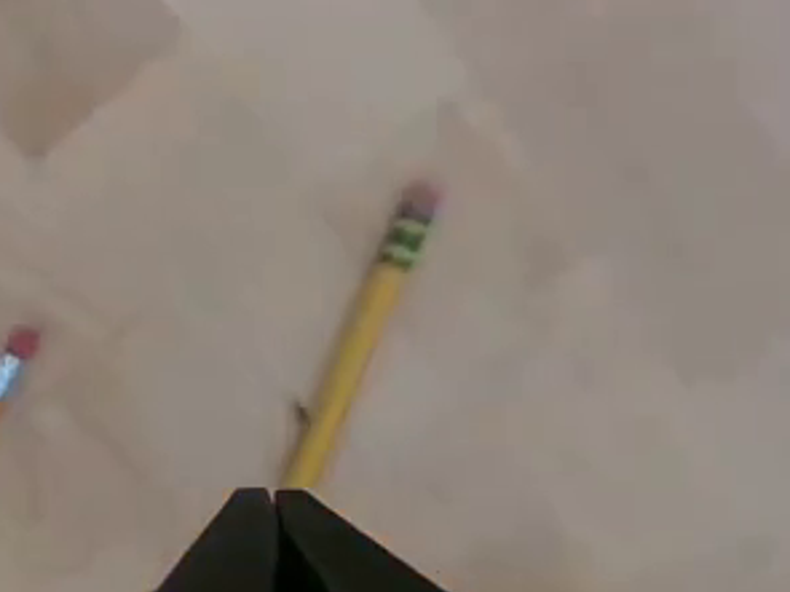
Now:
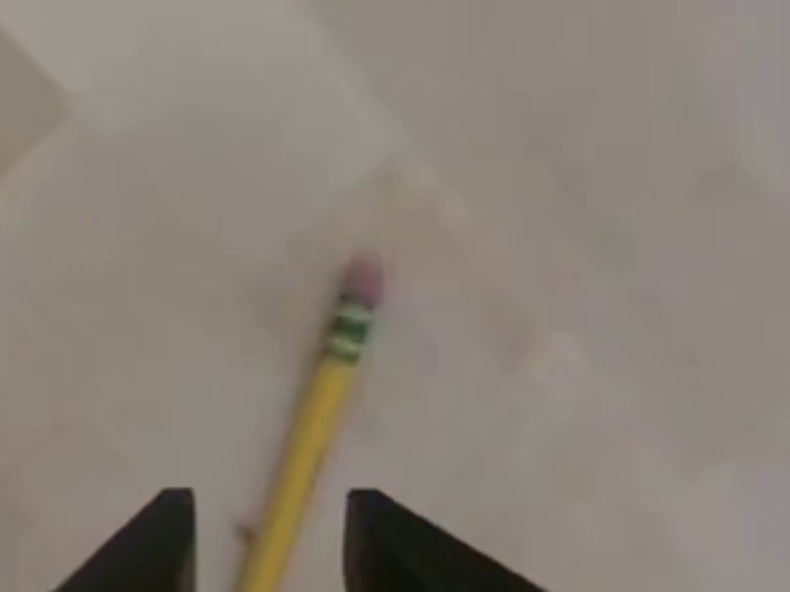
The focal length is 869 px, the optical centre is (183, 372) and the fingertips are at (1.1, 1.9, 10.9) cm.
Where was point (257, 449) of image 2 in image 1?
[318, 339]
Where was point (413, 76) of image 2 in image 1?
[479, 27]
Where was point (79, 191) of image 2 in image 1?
[183, 107]
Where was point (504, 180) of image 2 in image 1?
[550, 122]
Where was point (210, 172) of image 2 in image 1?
[296, 97]
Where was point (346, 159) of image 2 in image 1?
[415, 97]
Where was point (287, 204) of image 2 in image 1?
[361, 129]
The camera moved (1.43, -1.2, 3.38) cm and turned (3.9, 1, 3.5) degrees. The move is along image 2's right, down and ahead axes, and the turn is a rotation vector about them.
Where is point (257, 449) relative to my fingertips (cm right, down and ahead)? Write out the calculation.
Same point in image 1: (318, 339)
Lens distortion: small
Corrected for the turn = (318, 339) rotated by (-3.9, -1, -3.5) degrees = (302, 390)
Parallax in y = 390 − 449 = -59 px
Pixels from centre = 390 − 372 = 18 px
Depth = (focal length × move down − pixels from centre × move ahead) ÷ parallax = (869 × (-1.2) − 18 × 3.38) ÷ (-59) = (-1042.8 − 60.84) ÷ (-59) = -1103.64 ÷ (-59) = 18.7 cm
Right of the camera = (x − centre x) × depth ÷ focal length = (257 − 183) × 18.7 ÷ 869 = 1.6 cm
Down from the camera = (y − centre y) × depth ÷ focal length = (449 − 372) × 18.7 ÷ 869 = 1.7 cm
From the fingertips = (right, down, depth) − fingertips = (1.6, 1.7, 18.7) − (1.1, 1.9, 10.9) = (0.5, -0.2, 7.8) cm
Is that point where the fingertips would close? no
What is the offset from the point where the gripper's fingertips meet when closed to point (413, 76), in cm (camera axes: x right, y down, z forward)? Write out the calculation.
Same point in image 1: (479, 27)
Lens distortion: small
Corrected for the turn = (479, 27) rotated by (-3.9, -1, -3.5) degrees = (436, 79)
Parallax in x = 436 − 413 = 23 px
Pixels from centre = 436 − 183 = 253 px
Depth = (focal length × move right − pixels from centre × move ahead) ÷ parallax = (869 × 1.43 − 253 × 3.38) ÷ 23 = (1242.67 − 855.14) ÷ 23 = 387.53 ÷ 23 = 16.8 cm
Right of the camera = (x − centre x) × depth ÷ focal length = (413 − 183) × 16.8 ÷ 869 = 4.4 cm
Down from the camera = (y − centre y) × depth ÷ focal length = (76 − 372) × 16.8 ÷ 869 = -5.7 cm
From the fingertips = (right, down, depth) − fingertips = (4.4, -5.7, 16.8) − (1.1, 1.9, 10.9) = (3.3, -7.6, 5.9) cm
Is that point where the fingertips would close? no
